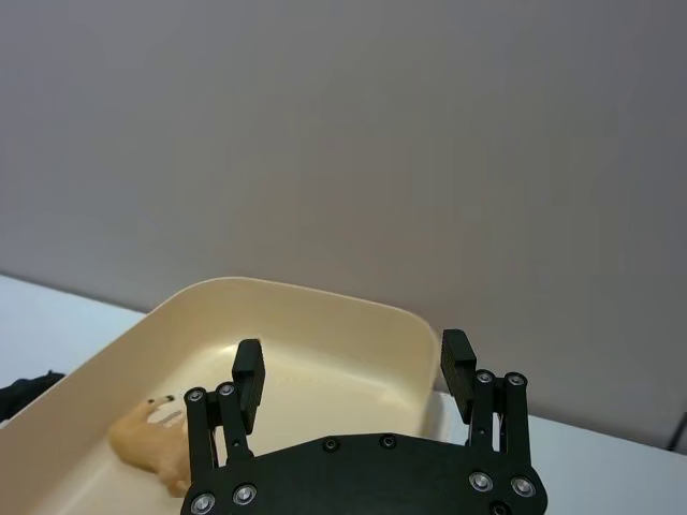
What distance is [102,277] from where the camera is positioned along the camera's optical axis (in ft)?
1.645

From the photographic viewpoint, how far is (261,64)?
0.931ft

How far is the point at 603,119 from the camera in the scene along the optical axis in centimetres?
22.3

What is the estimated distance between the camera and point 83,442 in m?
0.317

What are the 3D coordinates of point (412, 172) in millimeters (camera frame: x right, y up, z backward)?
(49, 58, -285)

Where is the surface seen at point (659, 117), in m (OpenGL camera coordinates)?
(0.162, 0.072, -0.213)

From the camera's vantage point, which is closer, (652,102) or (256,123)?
(652,102)

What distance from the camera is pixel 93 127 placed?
0.376 metres

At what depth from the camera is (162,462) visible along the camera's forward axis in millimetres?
306

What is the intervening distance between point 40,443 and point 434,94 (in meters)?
0.348

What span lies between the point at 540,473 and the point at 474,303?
5.27 inches

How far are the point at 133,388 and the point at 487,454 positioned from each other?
332mm

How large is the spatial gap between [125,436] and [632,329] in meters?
0.377

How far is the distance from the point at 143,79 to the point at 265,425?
29.7 centimetres

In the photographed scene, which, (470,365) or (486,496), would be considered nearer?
(486,496)

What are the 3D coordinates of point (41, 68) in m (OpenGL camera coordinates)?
(-0.257, 0.164, -0.360)

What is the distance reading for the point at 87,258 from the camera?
0.493 metres

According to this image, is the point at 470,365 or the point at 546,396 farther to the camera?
the point at 546,396

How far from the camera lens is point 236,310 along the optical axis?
416 millimetres

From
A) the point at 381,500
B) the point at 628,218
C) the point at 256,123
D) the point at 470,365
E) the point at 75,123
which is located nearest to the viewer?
the point at 381,500

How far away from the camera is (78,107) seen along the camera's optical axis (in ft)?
1.214

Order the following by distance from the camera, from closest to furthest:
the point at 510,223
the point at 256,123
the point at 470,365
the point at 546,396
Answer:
the point at 470,365 < the point at 510,223 < the point at 256,123 < the point at 546,396

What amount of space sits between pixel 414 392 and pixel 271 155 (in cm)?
22.7
